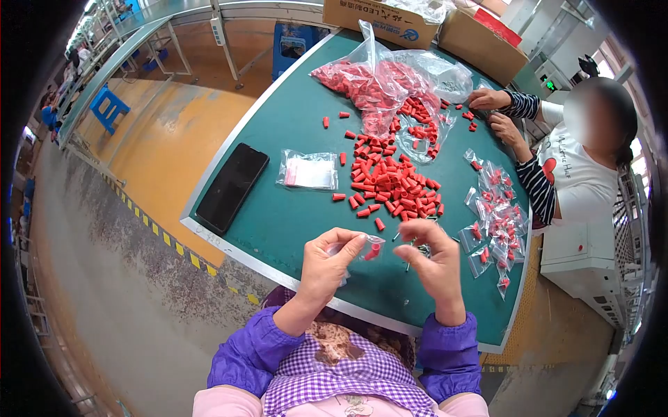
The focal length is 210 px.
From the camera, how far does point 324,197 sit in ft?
1.251

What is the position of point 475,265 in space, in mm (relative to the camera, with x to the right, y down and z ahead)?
(286, 110, 374)

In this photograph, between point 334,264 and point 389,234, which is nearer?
point 334,264

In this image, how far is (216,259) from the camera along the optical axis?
111.5cm

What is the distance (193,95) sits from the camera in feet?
4.552

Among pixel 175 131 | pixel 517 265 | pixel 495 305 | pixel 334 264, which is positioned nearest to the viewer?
pixel 334 264

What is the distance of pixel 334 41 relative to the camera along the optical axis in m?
0.529

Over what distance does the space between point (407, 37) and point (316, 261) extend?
74.9cm

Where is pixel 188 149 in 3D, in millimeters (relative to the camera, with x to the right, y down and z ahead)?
(-1162, -491, 1286)

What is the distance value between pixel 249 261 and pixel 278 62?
1.494 m

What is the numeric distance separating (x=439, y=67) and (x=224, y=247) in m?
0.658

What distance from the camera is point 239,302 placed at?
1.054 meters

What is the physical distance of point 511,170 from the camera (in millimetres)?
469

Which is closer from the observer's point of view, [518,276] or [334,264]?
[334,264]

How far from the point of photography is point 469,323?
243 mm

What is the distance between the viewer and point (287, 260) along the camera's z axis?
13.65 inches

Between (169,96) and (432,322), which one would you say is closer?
(432,322)

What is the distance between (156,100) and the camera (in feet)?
4.702

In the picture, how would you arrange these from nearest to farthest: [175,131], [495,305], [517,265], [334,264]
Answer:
[334,264] < [495,305] < [517,265] < [175,131]

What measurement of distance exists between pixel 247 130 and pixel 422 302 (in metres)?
0.487

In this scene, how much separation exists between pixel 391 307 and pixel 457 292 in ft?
0.454

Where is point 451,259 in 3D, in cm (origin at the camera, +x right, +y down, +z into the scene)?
(14.0, 5.8, 23.7)

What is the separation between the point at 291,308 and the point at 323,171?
0.786ft
